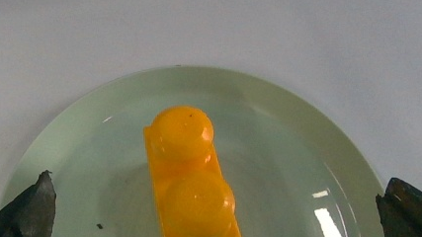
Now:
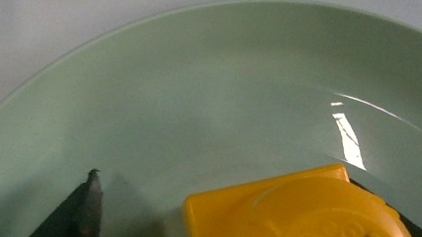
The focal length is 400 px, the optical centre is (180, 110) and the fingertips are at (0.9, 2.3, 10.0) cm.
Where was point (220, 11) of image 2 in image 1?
[169, 71]
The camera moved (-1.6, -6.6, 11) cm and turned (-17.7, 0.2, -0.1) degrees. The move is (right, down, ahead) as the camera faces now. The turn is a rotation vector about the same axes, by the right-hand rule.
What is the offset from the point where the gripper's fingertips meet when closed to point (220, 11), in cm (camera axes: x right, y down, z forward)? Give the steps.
Match in image 1: (169, 71)
Lens distortion: small
With the camera's turn undone = (169, 71) rotated by (17.7, -0.2, 0.1) degrees = (167, -62)
Disparity in y = -62 - 11 = -73 px
Pixels from centre = -62 - 110 = -172 px
Depth = (focal length * move down - pixels from centre * move ahead) / disparity = (400 * (-6.6) - (-172) * 11) / (-73) = (-2640 - (-1892)) / (-73) = -748 / (-73) = 10.2 cm
Right of the camera = (x - centre x) * depth / focal length = (220 - 180) * 10.2 / 400 = 1.0 cm
Down from the camera = (y - centre y) * depth / focal length = (11 - 110) * 10.2 / 400 = -2.5 cm
From the fingertips = (right, down, depth) - fingertips = (1.0, -2.5, 10.2) - (0.9, 2.3, 10.0) = (0.1, -4.8, 0.2) cm
Between the fingers? no
